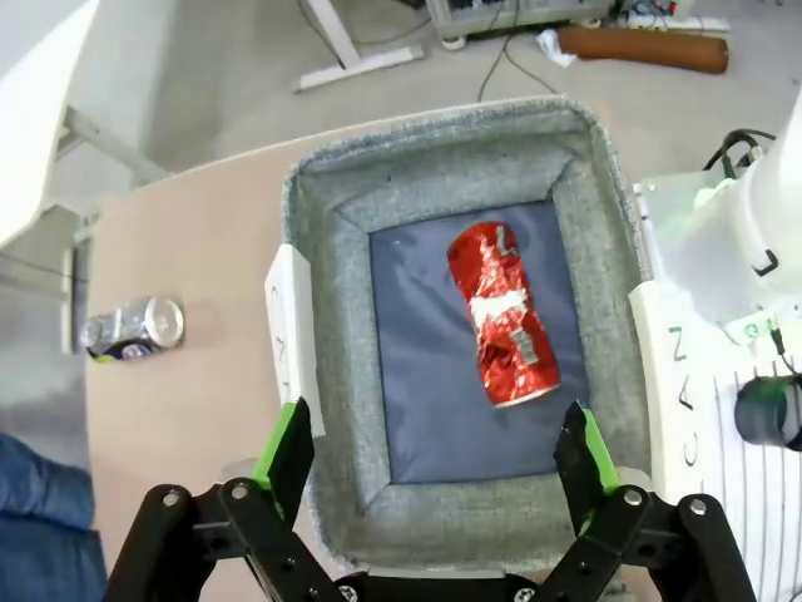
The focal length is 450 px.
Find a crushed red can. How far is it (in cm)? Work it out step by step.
Pixel: (519, 370)
Edge pixels: (471, 227), (528, 399)
Size in the image = √((528 − 471)² + (399 − 227)²) = 181 px
Actual size ≈ 12.6 cm
Distance from the camera = focal length × actual size / size in the image = 450 × 12.6 / 181 = 31.3 cm
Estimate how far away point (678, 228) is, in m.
0.431
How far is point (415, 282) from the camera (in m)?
0.368
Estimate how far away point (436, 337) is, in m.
0.356
